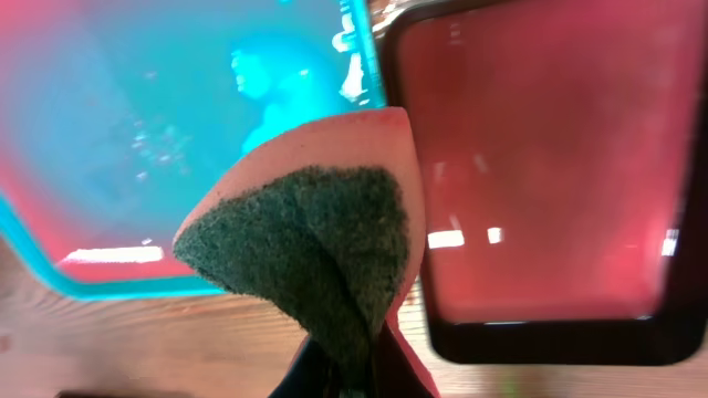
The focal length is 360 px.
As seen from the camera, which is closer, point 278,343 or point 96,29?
point 96,29

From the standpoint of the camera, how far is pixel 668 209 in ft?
0.792

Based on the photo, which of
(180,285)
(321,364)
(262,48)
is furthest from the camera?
(180,285)

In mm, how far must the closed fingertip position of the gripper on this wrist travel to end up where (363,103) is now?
184

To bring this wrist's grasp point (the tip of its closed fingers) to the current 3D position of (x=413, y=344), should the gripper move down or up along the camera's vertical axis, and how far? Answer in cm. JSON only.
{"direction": "down", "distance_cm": 10.2}

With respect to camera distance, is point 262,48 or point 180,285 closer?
point 262,48

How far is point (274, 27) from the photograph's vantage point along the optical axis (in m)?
0.239

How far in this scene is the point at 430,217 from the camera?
0.277 metres

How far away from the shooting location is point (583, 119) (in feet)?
0.744

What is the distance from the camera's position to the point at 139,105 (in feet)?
0.939

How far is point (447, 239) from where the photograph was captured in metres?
0.284

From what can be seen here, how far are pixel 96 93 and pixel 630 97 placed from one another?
384mm

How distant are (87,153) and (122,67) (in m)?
0.095

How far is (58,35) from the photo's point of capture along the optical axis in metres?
0.272

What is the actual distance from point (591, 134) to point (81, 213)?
0.447 metres

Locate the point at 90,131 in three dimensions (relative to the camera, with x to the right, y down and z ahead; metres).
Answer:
(-0.225, -0.057, 0.307)

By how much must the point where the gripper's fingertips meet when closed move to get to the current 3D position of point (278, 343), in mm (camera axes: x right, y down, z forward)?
(-79, 124, 294)

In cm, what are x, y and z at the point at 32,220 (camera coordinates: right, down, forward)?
(-33.5, 2.4, 37.4)

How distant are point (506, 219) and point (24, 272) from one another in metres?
0.529

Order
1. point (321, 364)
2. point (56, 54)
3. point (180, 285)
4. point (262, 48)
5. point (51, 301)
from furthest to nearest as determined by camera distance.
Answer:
point (51, 301) → point (180, 285) → point (56, 54) → point (262, 48) → point (321, 364)

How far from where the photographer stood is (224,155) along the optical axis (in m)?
0.292

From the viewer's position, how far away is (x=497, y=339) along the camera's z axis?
12.47 inches

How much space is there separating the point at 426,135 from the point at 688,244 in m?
0.194

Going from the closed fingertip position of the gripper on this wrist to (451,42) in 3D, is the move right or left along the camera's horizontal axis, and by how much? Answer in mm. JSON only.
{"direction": "right", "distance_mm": 62}

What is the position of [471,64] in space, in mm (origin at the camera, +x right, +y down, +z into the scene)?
(76, -83, 224)

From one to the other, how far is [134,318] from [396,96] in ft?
1.303

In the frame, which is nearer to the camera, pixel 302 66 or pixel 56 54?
pixel 302 66
